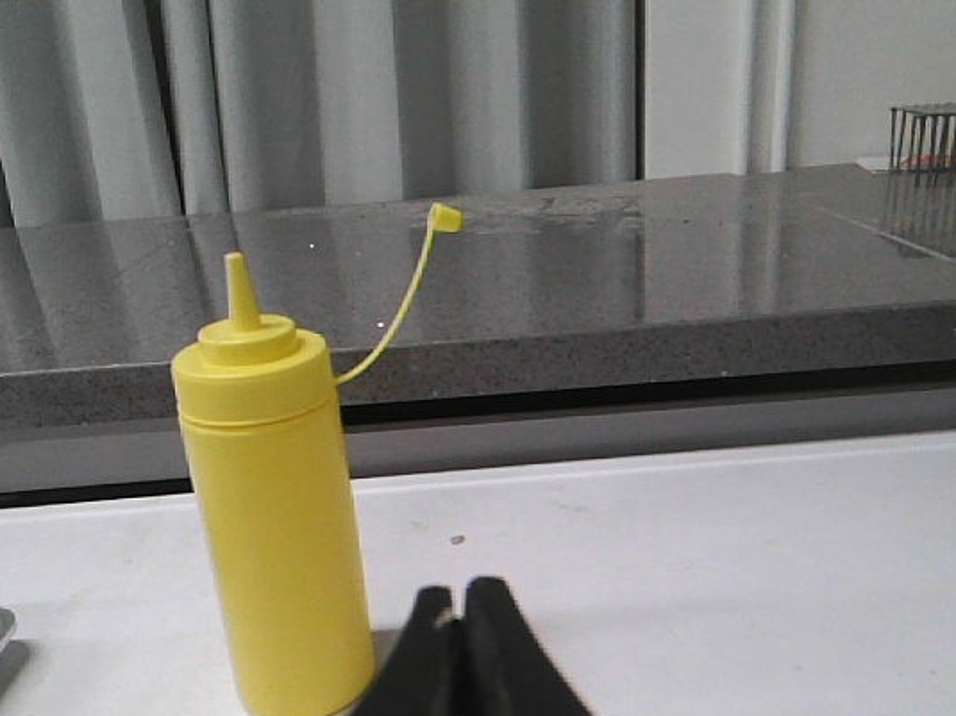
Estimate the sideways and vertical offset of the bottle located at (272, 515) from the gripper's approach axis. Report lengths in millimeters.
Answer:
You'd move 78 millimeters left and 89 millimeters down.
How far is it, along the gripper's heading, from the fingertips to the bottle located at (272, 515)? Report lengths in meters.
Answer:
Roughly 0.209 meters.
